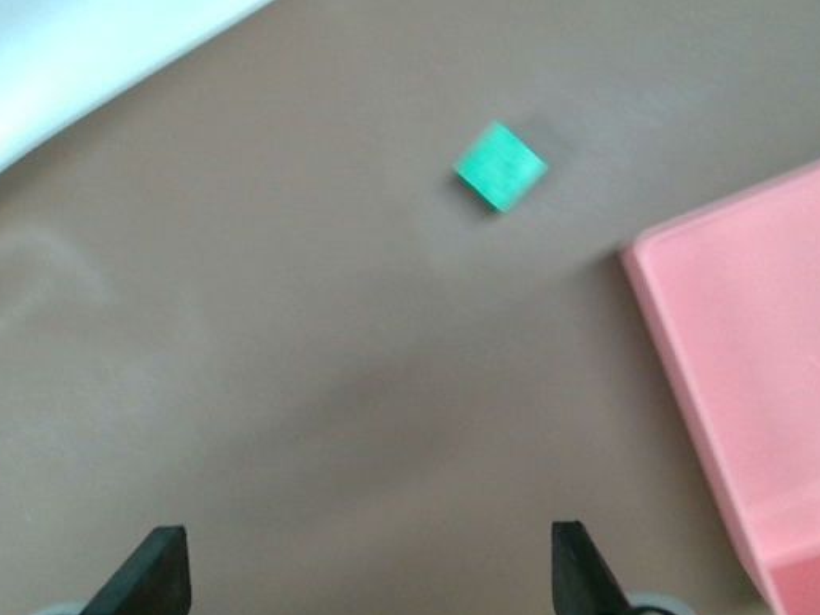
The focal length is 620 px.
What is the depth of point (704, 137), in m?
0.486
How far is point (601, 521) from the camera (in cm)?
53.5
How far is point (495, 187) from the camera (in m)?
0.467
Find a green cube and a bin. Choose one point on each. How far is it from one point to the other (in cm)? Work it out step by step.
Green cube: at (499, 166), depth: about 46.3 cm
Bin: at (808, 386), depth: about 50.2 cm
Offset in the image plane: about 31.1 cm
Depth offset = 50.2 - 46.3 = 3.9 cm
Total distance = sqrt(offset in the image plane^2 + depth offset^2) = sqrt(31.1^2 + 3.9^2) = 31.3 cm
